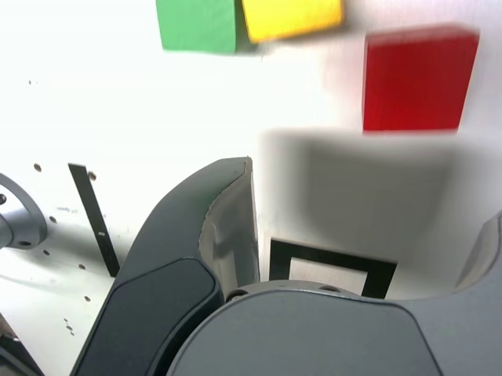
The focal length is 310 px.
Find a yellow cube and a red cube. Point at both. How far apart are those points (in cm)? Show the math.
Yellow cube: pixel (271, 19), depth ≈ 13.1 cm
Red cube: pixel (419, 68), depth ≈ 12.5 cm
Gap across the image ≈ 6.5 cm
Depth gap = 13.1 - 12.5 = 0.6 cm
Total distance = √(gap across the image² + depth gap²) = √(6.5² + 0.6²) = 6.5 cm
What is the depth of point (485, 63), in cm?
15.0
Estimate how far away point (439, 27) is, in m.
0.147
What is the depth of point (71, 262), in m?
0.366
